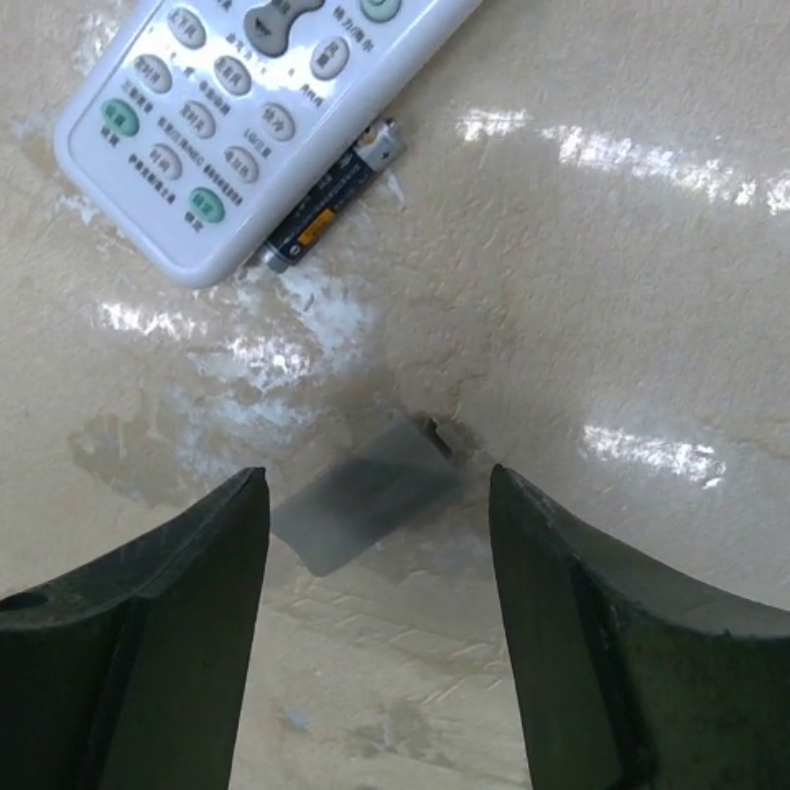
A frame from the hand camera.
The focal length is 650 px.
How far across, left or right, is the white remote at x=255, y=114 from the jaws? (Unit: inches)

1.0 inches to the left

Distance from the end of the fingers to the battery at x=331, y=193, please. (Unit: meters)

~0.066 meters

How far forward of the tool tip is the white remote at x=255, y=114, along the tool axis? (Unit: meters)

~0.047 meters

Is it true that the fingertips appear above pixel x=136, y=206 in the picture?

no

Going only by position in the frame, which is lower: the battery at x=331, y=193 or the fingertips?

the fingertips

